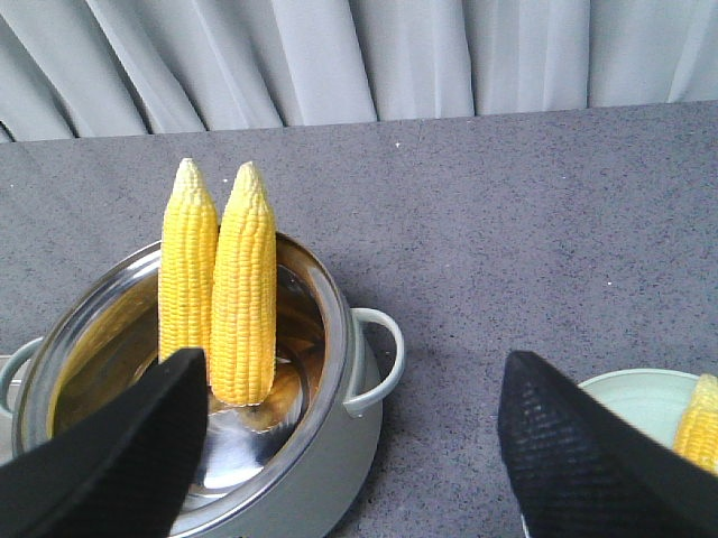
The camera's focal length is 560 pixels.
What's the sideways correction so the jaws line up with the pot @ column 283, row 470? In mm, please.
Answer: 41 millimetres to the left
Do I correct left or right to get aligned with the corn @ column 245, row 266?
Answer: left
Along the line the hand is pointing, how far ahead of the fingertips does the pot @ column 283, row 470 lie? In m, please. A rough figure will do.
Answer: roughly 0.15 metres
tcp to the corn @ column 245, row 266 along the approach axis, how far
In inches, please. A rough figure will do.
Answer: roughly 11 inches
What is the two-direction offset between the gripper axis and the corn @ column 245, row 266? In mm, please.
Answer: 78 millimetres to the left and 81 millimetres down
